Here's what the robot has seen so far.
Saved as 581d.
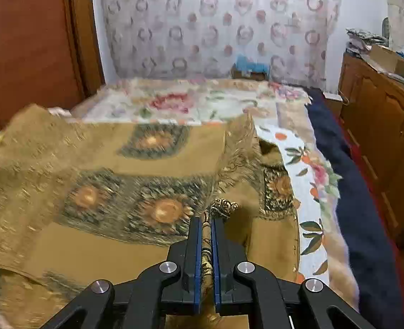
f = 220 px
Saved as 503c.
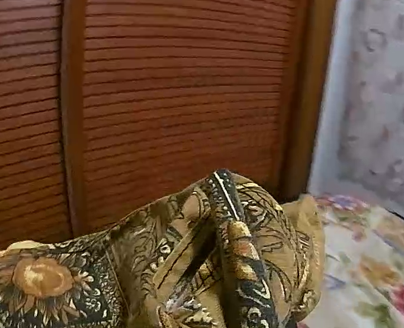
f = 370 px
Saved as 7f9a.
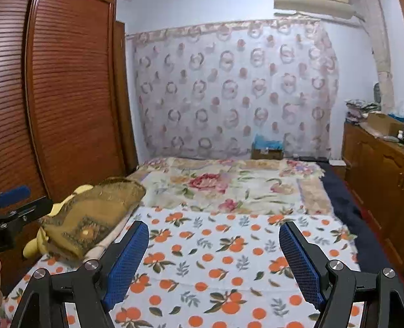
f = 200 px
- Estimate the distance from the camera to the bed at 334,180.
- 107.3 cm
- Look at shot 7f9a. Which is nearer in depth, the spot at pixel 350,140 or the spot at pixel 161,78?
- the spot at pixel 350,140
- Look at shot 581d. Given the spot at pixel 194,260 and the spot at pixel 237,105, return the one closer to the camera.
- the spot at pixel 194,260
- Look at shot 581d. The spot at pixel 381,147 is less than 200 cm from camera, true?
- yes
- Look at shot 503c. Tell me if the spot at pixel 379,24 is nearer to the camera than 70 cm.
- no
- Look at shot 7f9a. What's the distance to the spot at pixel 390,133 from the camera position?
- 105.2 cm
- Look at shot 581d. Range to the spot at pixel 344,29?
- 142.8 cm
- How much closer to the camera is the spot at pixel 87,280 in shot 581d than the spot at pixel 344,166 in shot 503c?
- 184.8 cm
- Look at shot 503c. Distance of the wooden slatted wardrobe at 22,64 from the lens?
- 68.4 cm
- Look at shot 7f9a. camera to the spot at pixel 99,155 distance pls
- 126.0 cm
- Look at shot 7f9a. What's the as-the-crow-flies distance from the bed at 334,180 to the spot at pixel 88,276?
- 132.0 cm
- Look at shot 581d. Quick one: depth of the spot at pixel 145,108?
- 107.8 cm
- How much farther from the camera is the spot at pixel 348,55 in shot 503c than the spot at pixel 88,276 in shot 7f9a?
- 184.7 cm
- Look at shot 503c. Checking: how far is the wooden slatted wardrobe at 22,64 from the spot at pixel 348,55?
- 173.0 cm
